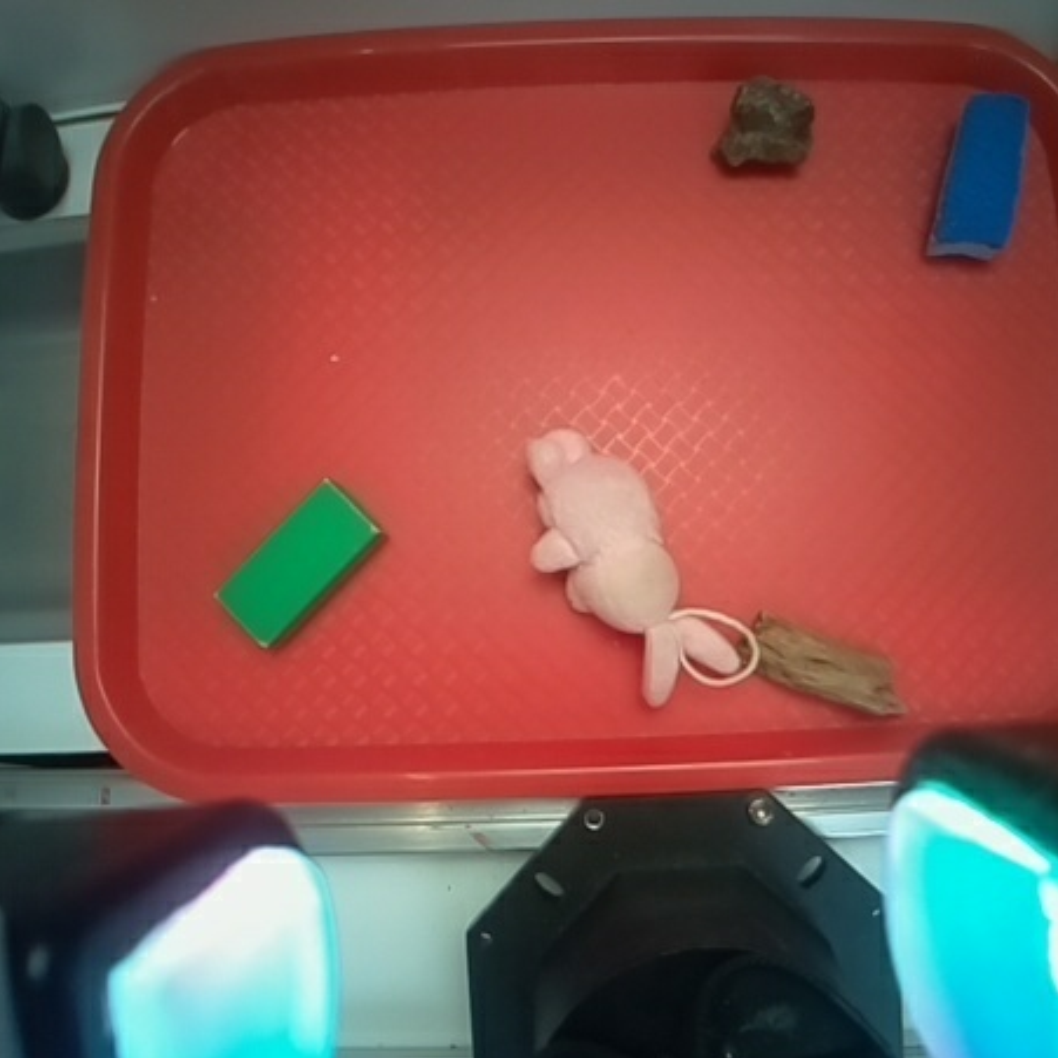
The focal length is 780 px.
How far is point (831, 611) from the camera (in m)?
0.296
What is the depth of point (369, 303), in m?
0.304
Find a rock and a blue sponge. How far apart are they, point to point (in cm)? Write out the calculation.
Rock: at (765, 123), depth ≈ 29.9 cm
Blue sponge: at (981, 177), depth ≈ 29.6 cm
Offset in the image plane ≈ 8.8 cm
Depth offset = 29.9 − 29.6 = 0.3 cm
Straight-line distance = √(offset in the image plane² + depth offset²) = √(8.8² + 0.3²) = 8.8 cm
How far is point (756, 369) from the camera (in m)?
0.304
